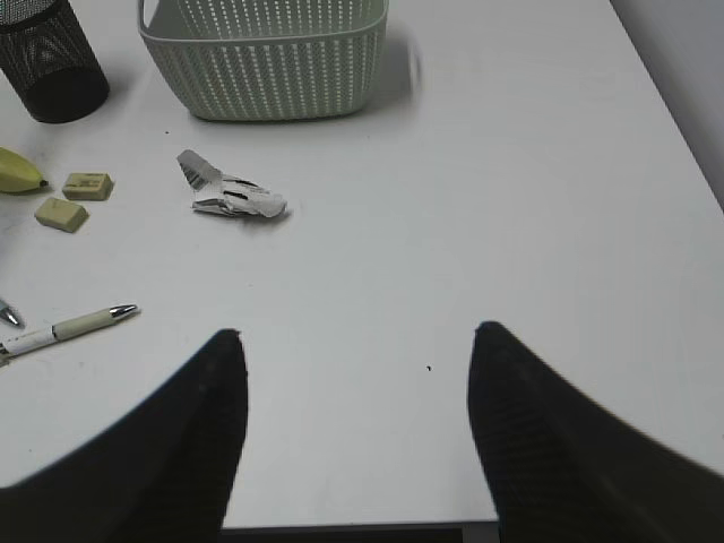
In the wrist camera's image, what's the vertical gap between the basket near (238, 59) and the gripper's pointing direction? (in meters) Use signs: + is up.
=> +0.028
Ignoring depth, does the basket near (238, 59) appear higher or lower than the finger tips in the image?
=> higher
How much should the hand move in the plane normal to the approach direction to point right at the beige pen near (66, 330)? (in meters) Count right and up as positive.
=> [-0.195, -0.134]
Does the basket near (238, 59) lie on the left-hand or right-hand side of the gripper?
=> left
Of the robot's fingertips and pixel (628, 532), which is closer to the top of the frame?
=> the robot's fingertips
